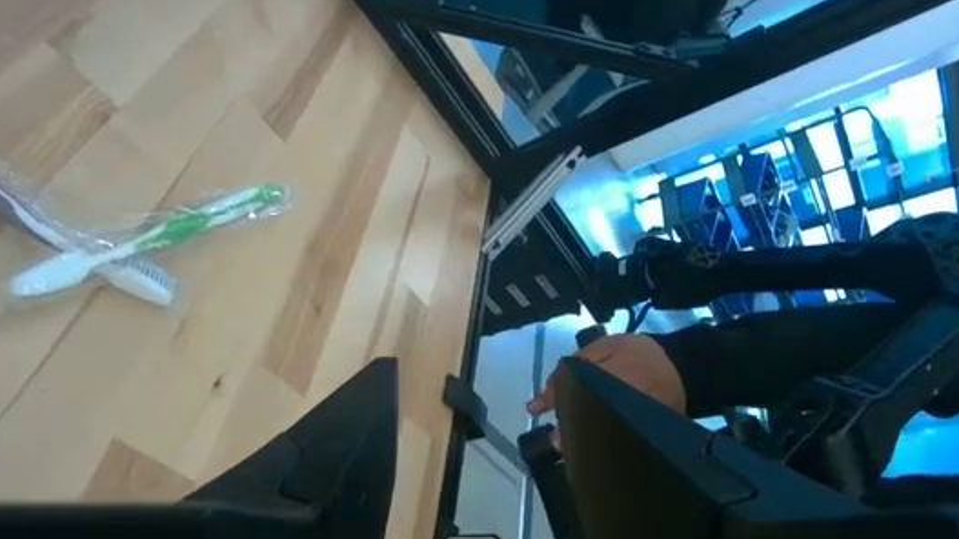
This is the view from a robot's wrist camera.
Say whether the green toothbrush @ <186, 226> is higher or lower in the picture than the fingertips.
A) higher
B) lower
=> A
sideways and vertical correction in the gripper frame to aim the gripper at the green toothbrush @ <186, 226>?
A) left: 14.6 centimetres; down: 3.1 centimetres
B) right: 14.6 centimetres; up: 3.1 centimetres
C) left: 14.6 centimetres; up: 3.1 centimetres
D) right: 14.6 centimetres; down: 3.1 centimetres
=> A
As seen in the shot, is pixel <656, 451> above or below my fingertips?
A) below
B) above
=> A
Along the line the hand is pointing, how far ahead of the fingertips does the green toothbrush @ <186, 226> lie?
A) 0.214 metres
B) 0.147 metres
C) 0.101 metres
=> A
